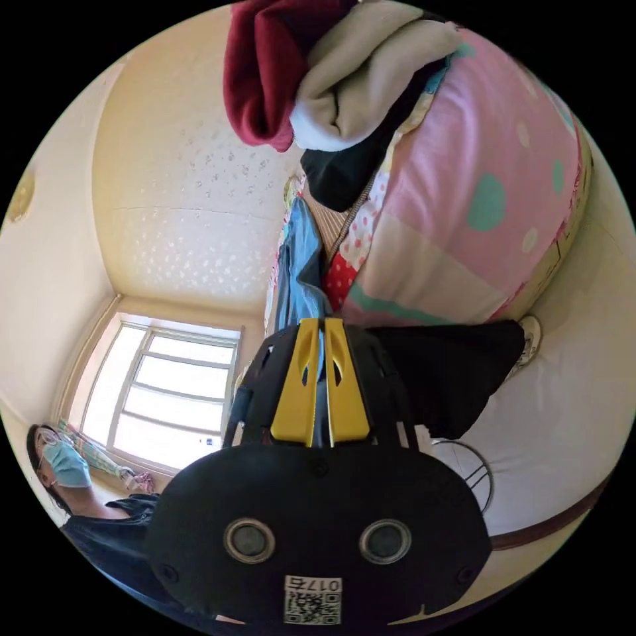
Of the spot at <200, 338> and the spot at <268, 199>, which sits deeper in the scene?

spot at <200, 338>

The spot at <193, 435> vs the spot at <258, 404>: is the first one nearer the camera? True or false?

False.

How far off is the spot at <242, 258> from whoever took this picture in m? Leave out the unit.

1.83

